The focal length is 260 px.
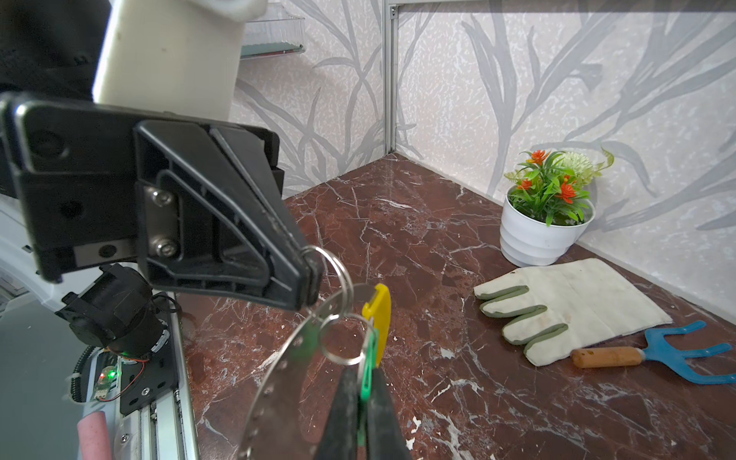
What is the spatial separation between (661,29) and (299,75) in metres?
0.666

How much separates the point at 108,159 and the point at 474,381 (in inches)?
16.74

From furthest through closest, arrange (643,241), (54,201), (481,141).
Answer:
(481,141) → (643,241) → (54,201)

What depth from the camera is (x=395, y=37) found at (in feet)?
2.429

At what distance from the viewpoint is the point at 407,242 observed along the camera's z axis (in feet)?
1.850

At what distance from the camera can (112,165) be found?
9.1 centimetres

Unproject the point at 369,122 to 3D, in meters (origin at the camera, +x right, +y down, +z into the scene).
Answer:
(0.036, -0.341, 0.858)

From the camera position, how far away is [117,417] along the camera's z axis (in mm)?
358

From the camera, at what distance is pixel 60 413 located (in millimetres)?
368

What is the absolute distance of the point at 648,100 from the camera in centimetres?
40.5

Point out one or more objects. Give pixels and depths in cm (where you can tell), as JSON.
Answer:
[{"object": "green tag", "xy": [370, 358], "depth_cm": 8.7}, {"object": "yellow sleeve", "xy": [380, 311]}, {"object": "thin grey metal hoop", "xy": [348, 290]}]

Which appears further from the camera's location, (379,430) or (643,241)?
(643,241)

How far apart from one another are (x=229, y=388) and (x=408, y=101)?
2.646 feet

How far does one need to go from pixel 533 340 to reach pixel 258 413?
0.418m

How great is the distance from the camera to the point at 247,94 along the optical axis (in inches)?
24.63

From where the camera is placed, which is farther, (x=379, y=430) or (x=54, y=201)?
(x=54, y=201)

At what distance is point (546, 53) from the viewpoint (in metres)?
0.485

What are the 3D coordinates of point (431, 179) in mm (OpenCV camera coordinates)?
(210, -141, 745)
